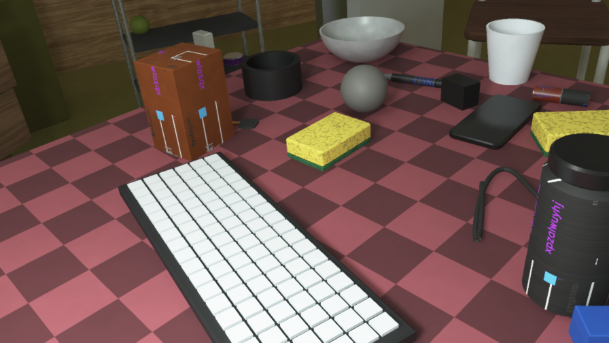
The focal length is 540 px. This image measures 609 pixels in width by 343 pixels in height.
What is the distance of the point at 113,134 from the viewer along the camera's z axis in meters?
0.764

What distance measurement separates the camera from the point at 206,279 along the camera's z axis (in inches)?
18.26

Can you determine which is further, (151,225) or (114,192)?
(114,192)

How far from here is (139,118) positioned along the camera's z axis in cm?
80.6

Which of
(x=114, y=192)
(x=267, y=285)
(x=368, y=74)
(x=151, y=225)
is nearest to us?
(x=267, y=285)

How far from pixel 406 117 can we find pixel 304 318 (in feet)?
1.312

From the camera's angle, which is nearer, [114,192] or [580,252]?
[580,252]

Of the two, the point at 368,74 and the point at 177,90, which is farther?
the point at 368,74

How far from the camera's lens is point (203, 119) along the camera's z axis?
67.6 centimetres

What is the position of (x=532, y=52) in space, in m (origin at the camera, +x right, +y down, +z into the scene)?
(0.332, -0.173, 0.779)

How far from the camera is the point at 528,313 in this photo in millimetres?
427

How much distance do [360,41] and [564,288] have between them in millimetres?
571

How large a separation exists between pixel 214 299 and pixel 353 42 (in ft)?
1.846

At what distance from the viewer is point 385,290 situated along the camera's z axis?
1.511ft

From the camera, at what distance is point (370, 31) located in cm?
100.1

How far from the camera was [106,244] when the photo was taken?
1.787ft

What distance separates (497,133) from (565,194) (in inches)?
12.27

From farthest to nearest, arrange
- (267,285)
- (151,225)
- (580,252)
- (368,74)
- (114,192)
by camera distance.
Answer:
(368,74)
(114,192)
(151,225)
(267,285)
(580,252)

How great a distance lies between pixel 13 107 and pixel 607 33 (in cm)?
170.3

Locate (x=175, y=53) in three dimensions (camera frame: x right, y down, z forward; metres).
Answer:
(-0.161, -0.147, 0.668)

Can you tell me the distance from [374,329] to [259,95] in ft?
1.627

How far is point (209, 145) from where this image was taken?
69.6 centimetres

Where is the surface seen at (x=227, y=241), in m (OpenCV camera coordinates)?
(-0.073, 0.067, 0.506)
